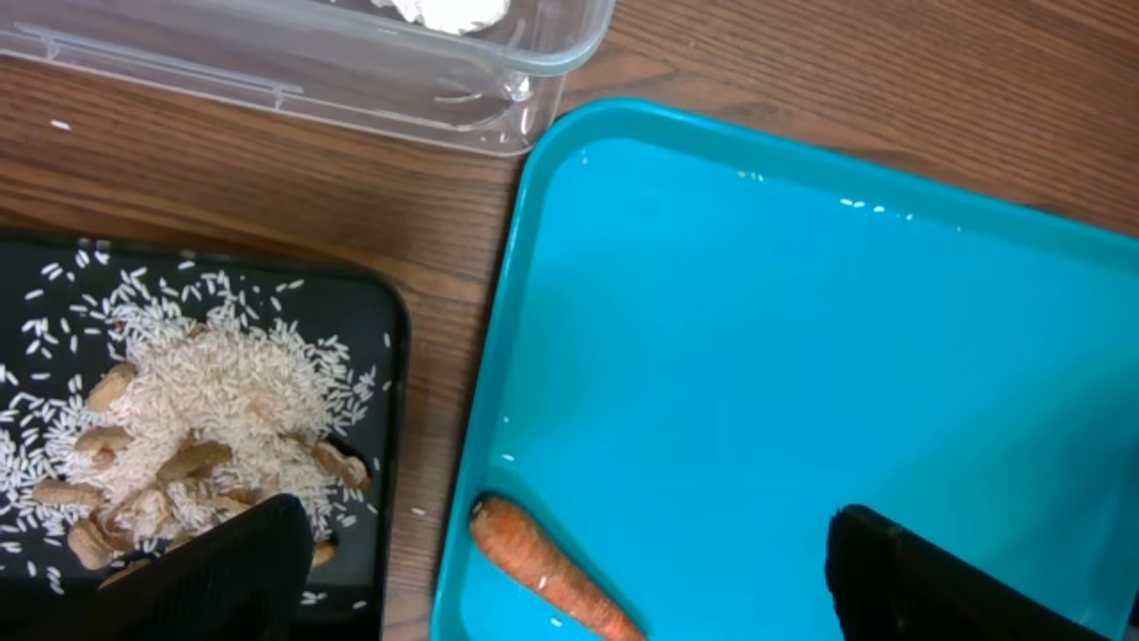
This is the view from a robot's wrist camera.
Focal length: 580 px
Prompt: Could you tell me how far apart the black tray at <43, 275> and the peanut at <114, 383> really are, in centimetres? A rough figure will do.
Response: 5

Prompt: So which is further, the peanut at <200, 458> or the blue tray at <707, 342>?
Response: blue tray

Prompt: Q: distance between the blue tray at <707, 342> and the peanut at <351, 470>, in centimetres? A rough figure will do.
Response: 18

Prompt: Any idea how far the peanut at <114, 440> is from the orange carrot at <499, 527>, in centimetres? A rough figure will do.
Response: 17

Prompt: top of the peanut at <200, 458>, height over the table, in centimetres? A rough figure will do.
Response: 2

